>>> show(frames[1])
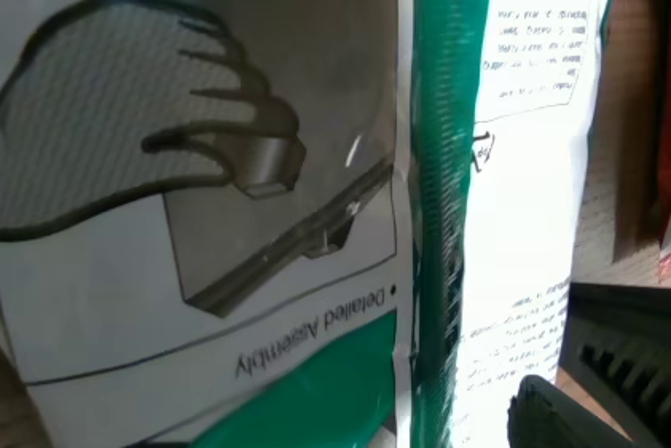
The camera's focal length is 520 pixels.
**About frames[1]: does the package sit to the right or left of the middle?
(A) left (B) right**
A

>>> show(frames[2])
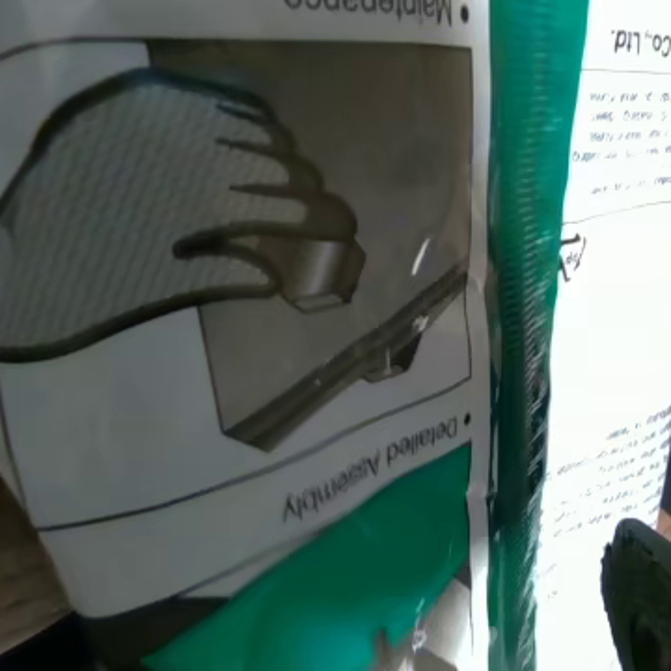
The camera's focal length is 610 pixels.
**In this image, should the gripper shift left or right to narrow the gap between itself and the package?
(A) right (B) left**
B

